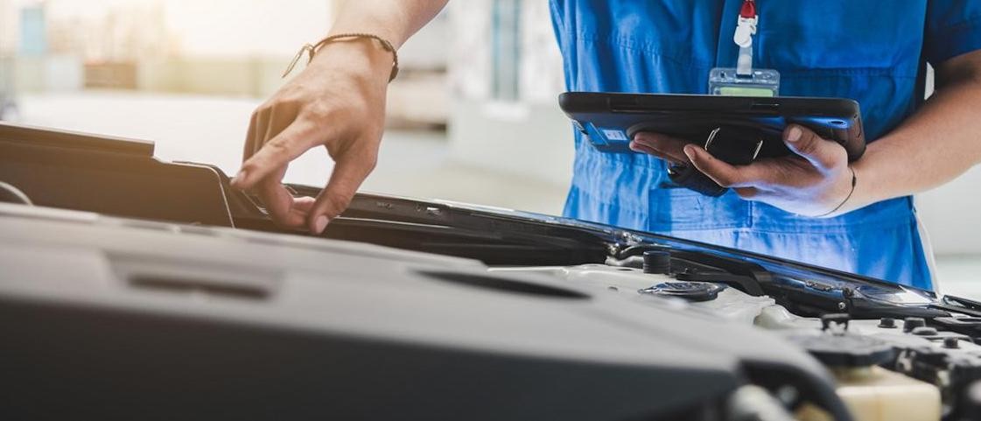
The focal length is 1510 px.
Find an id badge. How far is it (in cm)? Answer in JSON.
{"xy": [744, 82], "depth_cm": 148.6}
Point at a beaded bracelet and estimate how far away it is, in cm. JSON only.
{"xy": [341, 37], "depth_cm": 123.8}
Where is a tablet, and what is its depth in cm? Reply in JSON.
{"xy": [708, 119], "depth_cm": 121.3}
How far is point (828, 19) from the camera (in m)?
1.508
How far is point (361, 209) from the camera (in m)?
1.248
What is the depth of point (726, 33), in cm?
152.4
